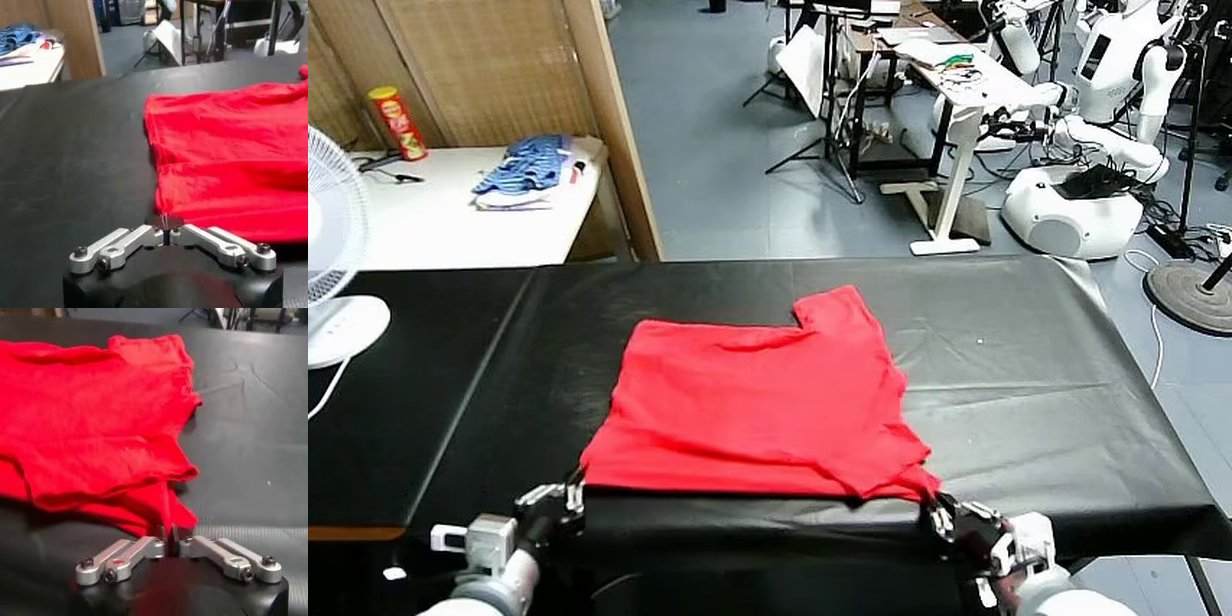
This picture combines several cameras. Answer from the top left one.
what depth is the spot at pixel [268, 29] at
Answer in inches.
146
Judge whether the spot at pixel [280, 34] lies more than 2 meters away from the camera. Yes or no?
Yes.
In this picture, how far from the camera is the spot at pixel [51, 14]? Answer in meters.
1.24
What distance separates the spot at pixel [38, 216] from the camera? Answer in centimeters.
28
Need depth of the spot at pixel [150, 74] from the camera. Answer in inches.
24
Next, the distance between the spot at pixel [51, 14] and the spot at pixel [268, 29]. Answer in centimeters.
335
